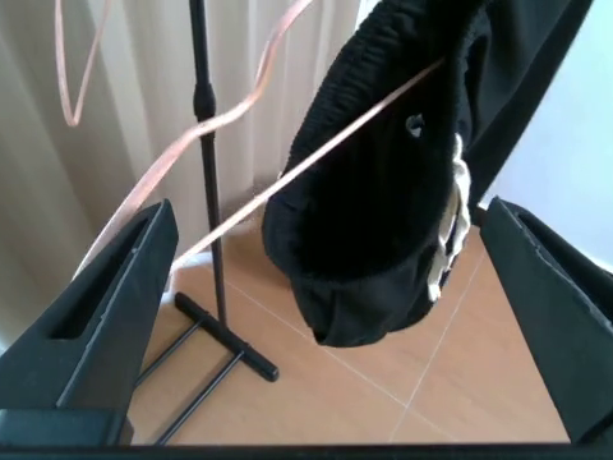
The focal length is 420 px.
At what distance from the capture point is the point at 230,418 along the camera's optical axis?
3.504 ft

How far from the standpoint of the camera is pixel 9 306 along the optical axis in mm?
810

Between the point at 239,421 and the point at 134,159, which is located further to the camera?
the point at 239,421

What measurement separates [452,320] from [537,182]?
1.779 feet

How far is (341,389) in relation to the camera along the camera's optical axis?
1147 millimetres

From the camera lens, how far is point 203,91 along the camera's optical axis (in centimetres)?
60.4

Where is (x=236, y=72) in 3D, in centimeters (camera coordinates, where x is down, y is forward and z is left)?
(-38.9, 102.1, 17.1)

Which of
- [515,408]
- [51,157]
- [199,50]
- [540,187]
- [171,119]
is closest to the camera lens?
[199,50]

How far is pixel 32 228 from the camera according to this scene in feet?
2.571

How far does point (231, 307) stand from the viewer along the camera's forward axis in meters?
1.282

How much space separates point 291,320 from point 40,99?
0.861 metres

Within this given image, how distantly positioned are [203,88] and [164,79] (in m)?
0.343

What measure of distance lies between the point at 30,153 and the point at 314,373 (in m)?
0.867

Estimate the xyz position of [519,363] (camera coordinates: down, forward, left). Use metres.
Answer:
(0.401, 1.246, -0.639)

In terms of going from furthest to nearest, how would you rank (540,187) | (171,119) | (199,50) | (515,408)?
(540,187), (515,408), (171,119), (199,50)

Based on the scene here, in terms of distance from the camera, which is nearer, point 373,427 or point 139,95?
point 139,95

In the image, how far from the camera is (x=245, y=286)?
1.333 metres

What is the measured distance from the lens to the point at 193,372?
1.131 meters

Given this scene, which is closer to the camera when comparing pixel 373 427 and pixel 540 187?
pixel 373 427

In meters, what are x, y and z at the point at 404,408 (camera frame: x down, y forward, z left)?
(0.485, 1.129, -0.266)

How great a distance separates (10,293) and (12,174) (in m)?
0.274

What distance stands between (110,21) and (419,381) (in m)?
1.128

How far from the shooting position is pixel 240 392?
1112mm
